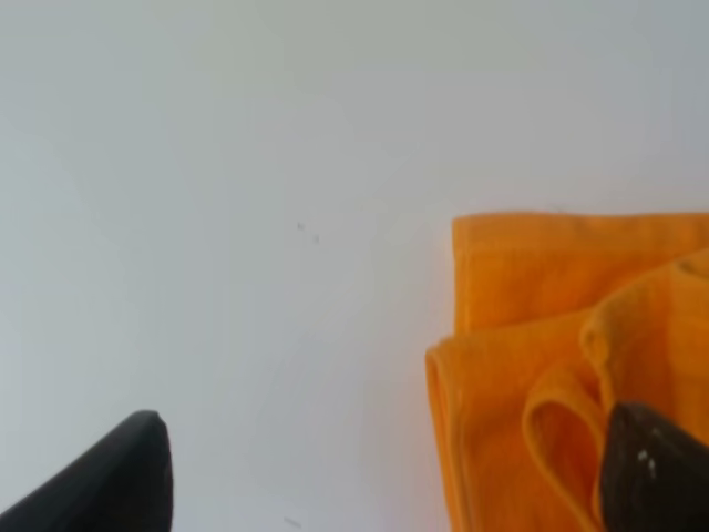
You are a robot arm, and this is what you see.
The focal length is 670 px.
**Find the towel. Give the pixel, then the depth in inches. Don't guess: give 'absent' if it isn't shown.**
(532,367), 9.7 inches

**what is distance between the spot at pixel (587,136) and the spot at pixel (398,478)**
6.8 inches.

